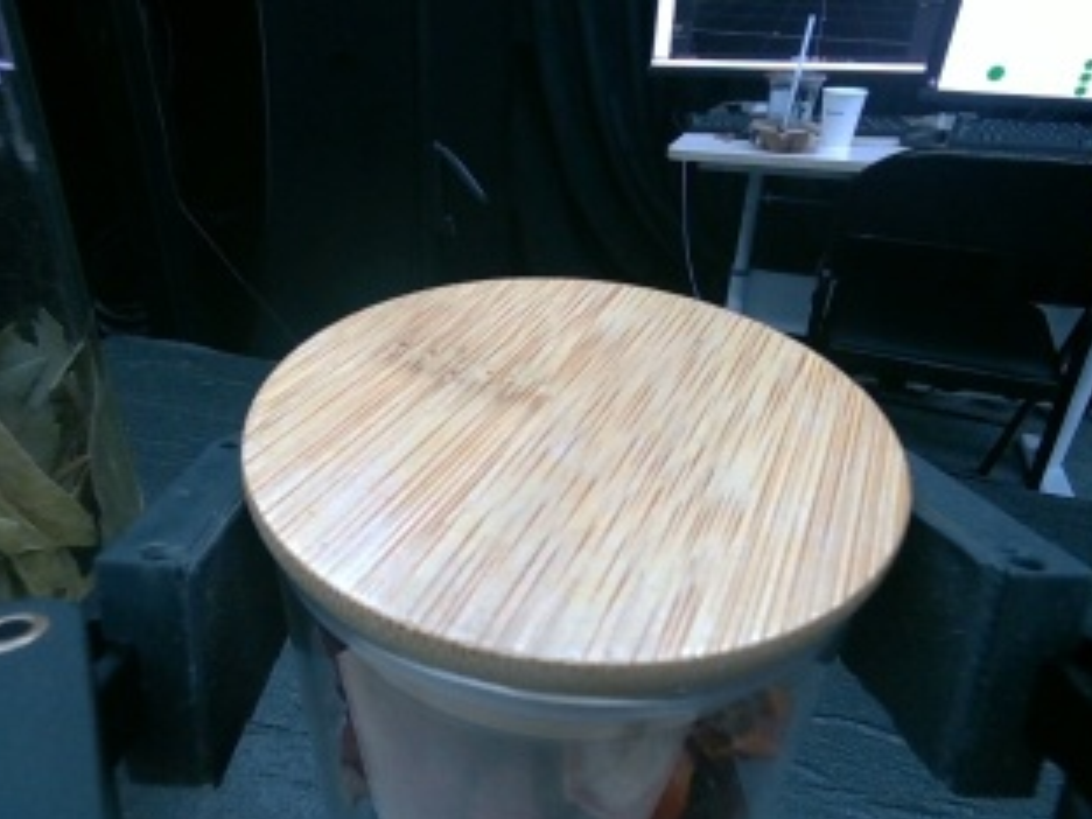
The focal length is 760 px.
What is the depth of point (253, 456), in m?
0.063
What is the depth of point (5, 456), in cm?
12.4
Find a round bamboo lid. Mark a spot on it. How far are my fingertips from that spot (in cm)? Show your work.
Where the fingertips would meet: at (541, 463), depth ≈ 11.2 cm
Round bamboo lid: at (579, 484), depth ≈ 6.0 cm
Forward = object depth − fingertip depth = 6.0 − 11.2 = -5.2 cm
Right of the fingertips ≈ -0.1 cm
Down from the fingertips ≈ -0.1 cm
Total distance = √(forward² + right² + down²) = √((-5.2)² + (-0.1)² + (-0.1)²) = 5.2 cm
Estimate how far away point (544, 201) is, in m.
2.151
